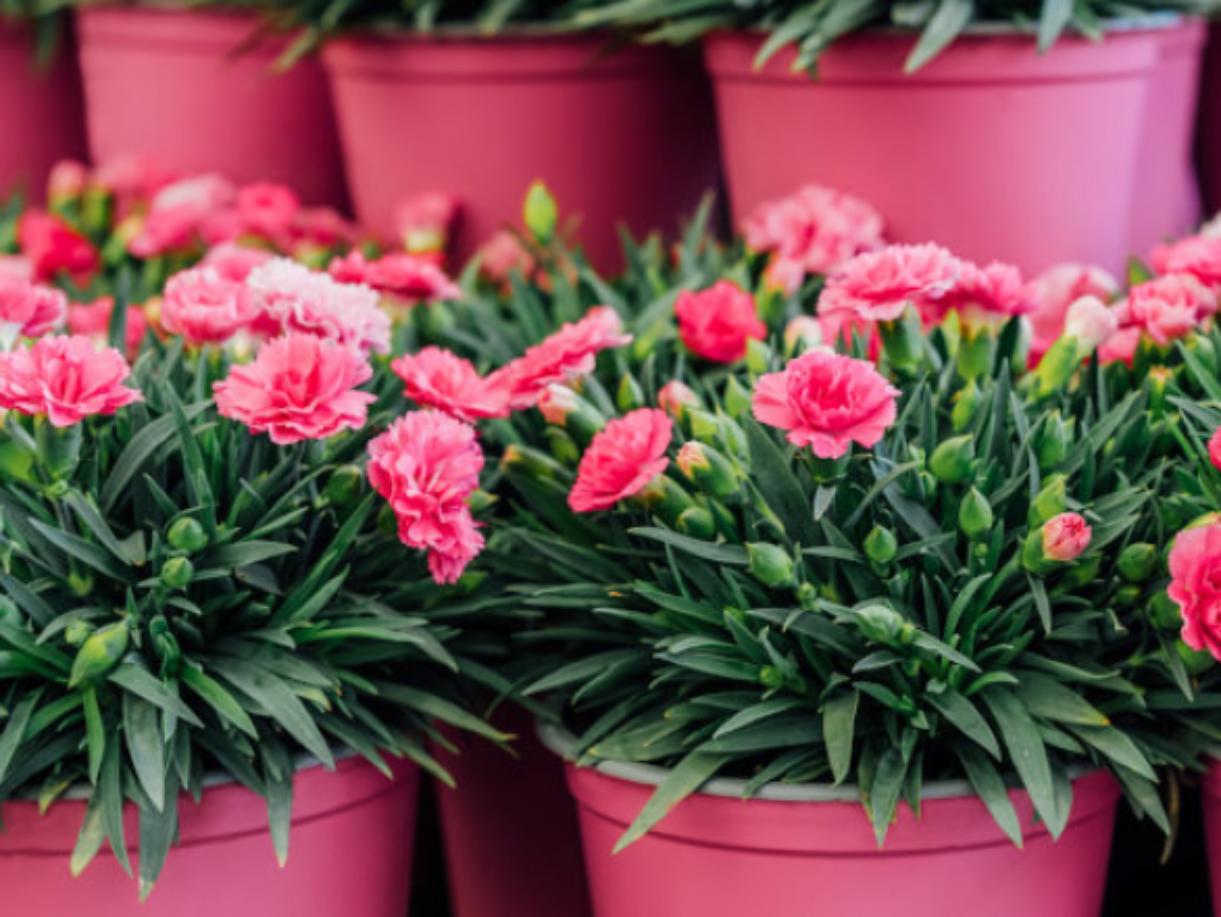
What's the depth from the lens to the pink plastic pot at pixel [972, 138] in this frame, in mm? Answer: 792
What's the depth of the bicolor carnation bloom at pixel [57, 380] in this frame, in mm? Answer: 618
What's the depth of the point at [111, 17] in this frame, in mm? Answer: 954
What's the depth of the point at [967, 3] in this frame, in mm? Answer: 769
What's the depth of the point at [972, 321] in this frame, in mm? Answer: 696
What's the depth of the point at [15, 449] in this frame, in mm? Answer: 638
